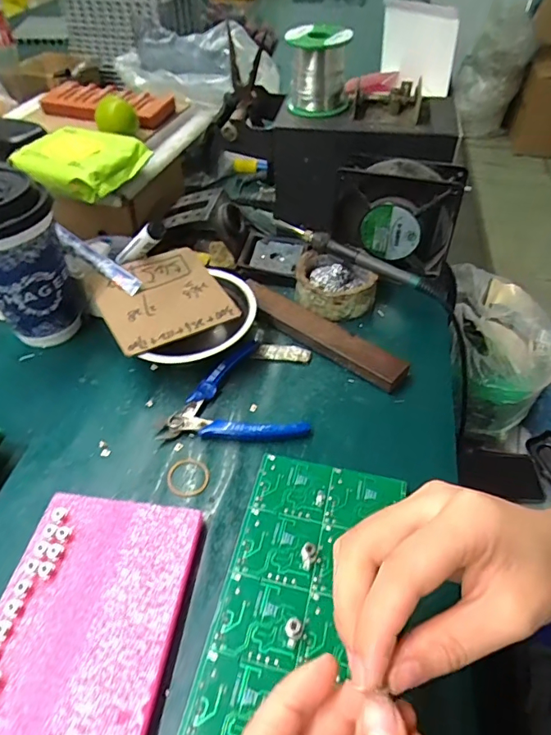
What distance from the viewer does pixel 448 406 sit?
0.399m

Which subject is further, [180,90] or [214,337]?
[180,90]

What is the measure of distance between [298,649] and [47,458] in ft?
0.781

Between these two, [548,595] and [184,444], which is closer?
[548,595]

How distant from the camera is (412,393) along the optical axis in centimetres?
41.0

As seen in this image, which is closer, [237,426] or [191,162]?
[237,426]

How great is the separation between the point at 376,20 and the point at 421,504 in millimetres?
952

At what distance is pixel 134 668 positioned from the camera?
10.27 inches

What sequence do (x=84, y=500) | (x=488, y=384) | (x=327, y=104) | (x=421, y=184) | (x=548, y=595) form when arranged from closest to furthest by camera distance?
(x=548, y=595) < (x=84, y=500) < (x=421, y=184) < (x=327, y=104) < (x=488, y=384)

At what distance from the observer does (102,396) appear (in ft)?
1.371

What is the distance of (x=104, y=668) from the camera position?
0.859ft

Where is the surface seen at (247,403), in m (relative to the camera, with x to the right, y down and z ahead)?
(-0.025, 0.031, 0.410)

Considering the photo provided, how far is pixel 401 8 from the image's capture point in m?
0.760

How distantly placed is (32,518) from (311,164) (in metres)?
0.415

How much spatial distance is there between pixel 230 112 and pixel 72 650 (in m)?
0.513

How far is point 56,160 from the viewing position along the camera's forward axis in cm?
45.6

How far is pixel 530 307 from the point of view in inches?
33.81

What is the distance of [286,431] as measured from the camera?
0.372 m

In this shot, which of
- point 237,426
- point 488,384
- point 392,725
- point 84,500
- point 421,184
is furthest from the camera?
point 488,384

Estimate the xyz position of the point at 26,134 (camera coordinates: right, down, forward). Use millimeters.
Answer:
(-274, -256, 516)

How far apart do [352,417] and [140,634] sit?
220mm

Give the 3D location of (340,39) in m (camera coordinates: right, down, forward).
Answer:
(0.065, -0.328, 0.468)

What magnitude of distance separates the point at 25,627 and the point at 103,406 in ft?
0.584
